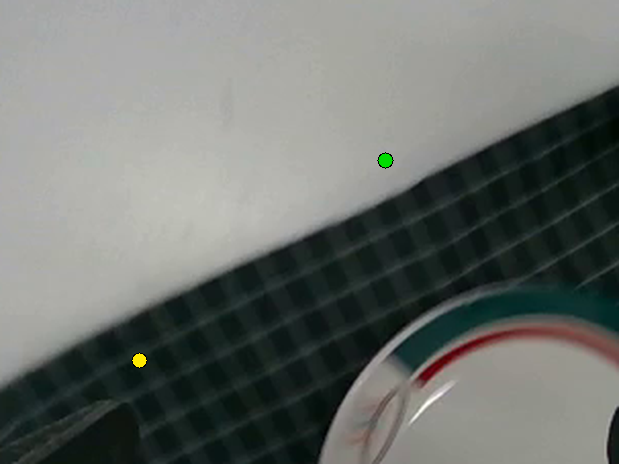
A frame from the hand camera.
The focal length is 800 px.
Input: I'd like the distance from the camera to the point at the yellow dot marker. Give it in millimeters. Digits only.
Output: 365
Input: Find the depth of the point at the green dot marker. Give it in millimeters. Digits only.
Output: 378
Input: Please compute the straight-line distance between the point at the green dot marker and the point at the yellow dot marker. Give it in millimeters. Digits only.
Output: 144
